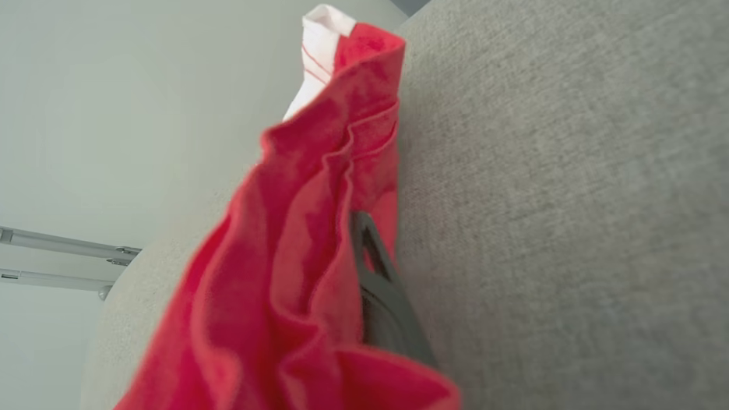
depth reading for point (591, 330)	8.8 centimeters.
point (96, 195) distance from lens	80.3 centimeters.
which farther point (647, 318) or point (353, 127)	Point (353, 127).
